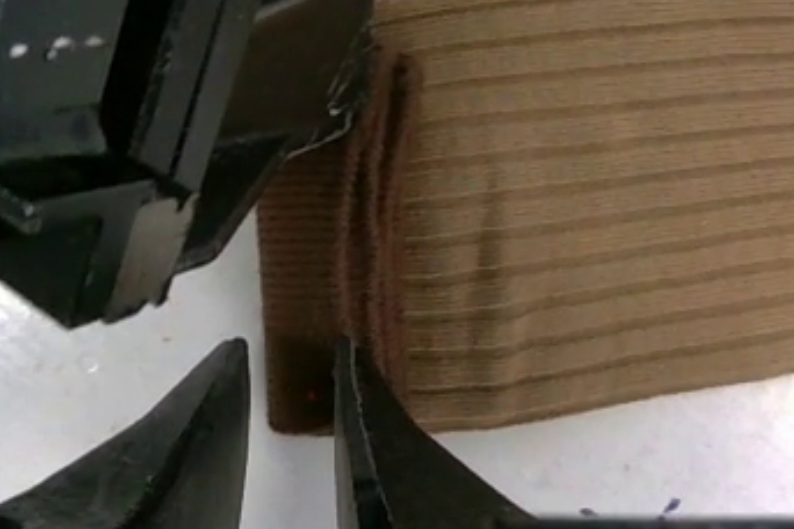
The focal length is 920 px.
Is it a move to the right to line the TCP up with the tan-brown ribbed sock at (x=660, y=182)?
yes
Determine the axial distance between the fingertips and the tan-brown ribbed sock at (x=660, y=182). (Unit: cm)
I'd say 3.2 cm.
